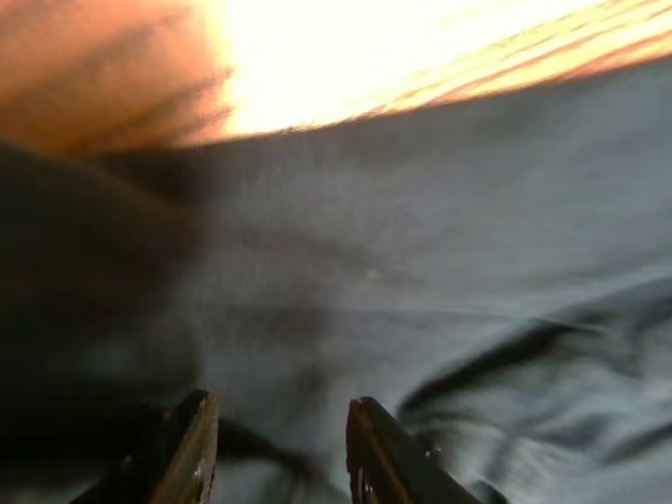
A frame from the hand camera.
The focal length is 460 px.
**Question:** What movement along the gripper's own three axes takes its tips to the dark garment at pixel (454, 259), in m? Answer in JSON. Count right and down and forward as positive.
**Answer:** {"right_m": 0.046, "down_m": -0.016, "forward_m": 0.039}

